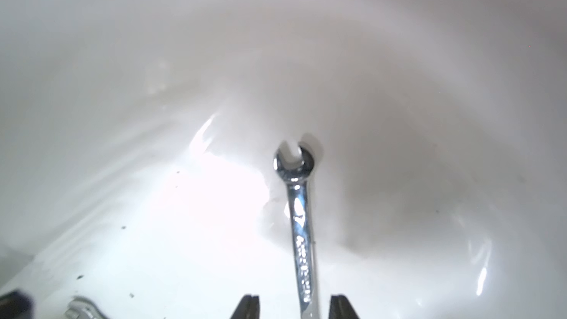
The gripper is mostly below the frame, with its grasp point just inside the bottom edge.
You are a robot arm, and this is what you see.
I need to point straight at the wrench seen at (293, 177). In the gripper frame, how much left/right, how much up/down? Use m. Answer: right 0.002, up 0.039
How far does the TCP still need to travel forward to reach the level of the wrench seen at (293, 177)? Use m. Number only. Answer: 0.023
